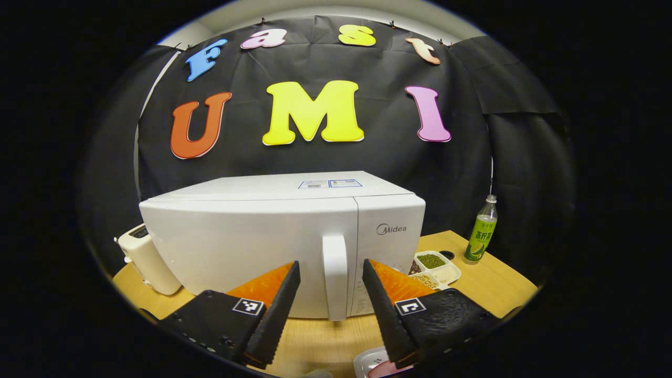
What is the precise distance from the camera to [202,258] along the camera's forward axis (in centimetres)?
14.3

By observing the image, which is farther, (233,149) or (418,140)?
(418,140)

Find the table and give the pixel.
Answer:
(488, 283)

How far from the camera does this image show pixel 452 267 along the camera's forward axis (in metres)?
0.28

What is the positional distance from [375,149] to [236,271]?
20.60 inches

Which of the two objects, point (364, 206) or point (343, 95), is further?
point (343, 95)

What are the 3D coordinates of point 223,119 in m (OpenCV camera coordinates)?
(-0.385, -0.287, 0.437)

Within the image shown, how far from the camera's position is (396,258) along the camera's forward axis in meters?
0.16

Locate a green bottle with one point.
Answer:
[482,231]

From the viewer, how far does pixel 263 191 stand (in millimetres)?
175

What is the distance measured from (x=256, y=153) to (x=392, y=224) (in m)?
0.48

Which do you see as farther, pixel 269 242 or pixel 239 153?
pixel 239 153

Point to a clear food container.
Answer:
[375,362]

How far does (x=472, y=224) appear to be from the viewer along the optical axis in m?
0.57

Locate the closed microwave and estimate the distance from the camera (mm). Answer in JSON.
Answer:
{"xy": [283, 236], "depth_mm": 140}

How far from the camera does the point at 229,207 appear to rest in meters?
0.14

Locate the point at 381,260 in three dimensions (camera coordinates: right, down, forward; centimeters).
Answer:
(4.9, 8.0, 15.5)

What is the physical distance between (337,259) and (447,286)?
288 millimetres

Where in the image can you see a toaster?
[149,260]

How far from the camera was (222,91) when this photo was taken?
1.354 feet

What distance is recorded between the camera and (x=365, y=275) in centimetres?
13.1

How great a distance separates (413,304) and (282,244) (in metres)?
0.12
